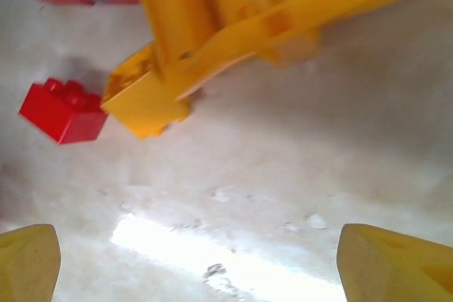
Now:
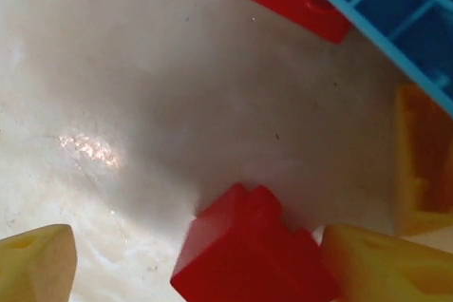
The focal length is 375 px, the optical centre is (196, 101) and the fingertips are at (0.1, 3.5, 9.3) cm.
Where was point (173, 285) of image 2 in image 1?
[21, 113]
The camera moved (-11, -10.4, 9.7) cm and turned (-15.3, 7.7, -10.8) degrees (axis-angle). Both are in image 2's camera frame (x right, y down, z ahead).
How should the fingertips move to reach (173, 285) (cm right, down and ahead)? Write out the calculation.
Same point in image 1: (21, 113)
Lens distortion: small
Corrected for the turn = (21, 113) rotated by (15.3, -7.7, 10.8) degrees = (-43, -34)
Parallax in y = -34 - 285 = -319 px
Pixels from centre = -34 - 101 = -135 px
Depth = (focal length * move down - pixels from centre * move ahead) / parallax = (375 * (-10.4) - (-135) * 9.7) / (-319) = (-3900 - (-1309.5)) / (-319) = -2590.5 / (-319) = 8.1 cm
Right of the camera = (x - centre x) * depth / focal length = (173 - 196) * 8.1 / 375 = -0.5 cm
Down from the camera = (y - centre y) * depth / focal length = (285 - 101) * 8.1 / 375 = 4.0 cm
Offset = (right, down, depth) - fingertips = (-0.5, 4.0, 8.1) - (0.1, 3.5, 9.3) = (-0.6, 0.5, -1.2) cm
If I closed now, would that point be between the fingertips? yes
